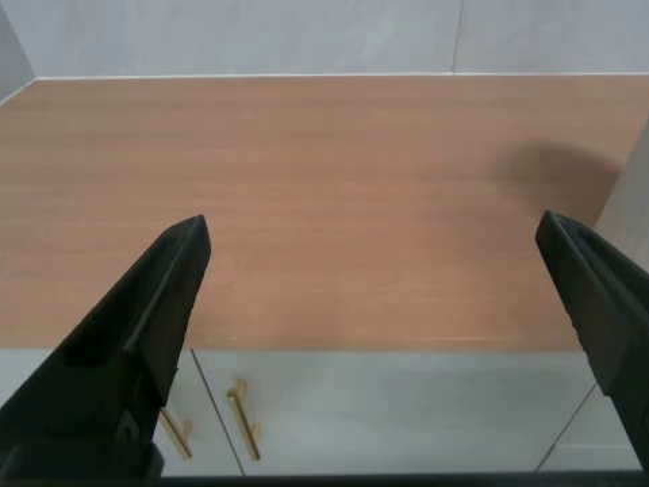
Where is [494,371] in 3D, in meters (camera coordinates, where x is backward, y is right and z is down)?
(-0.394, 0.157, 0.118)

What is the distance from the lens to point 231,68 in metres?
0.812

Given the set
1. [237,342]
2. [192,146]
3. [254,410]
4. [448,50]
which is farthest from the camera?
[448,50]

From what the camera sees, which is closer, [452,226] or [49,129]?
[452,226]

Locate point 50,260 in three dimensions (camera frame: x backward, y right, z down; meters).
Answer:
(-0.445, -0.271, 0.017)

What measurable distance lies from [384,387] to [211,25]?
0.666 m

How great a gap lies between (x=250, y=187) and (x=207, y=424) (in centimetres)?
27.8

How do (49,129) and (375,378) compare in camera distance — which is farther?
(49,129)

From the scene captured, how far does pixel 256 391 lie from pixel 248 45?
0.611m

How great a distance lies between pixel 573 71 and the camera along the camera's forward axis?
2.604ft

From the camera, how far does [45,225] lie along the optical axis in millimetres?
488

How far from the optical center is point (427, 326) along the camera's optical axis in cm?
37.6

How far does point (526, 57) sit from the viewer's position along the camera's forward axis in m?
0.781

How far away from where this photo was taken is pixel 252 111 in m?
0.702

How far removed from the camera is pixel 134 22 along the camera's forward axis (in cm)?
76.3

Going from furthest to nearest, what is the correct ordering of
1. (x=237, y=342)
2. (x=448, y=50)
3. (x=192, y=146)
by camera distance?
1. (x=448, y=50)
2. (x=192, y=146)
3. (x=237, y=342)

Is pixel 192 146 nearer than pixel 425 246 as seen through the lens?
No

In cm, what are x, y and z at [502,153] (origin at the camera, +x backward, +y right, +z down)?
(-58.8, 24.4, -12.3)

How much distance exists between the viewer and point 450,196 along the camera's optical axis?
1.679 ft

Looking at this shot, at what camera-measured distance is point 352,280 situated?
418mm

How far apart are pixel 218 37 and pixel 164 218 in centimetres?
43.6

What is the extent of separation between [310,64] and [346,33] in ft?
0.281
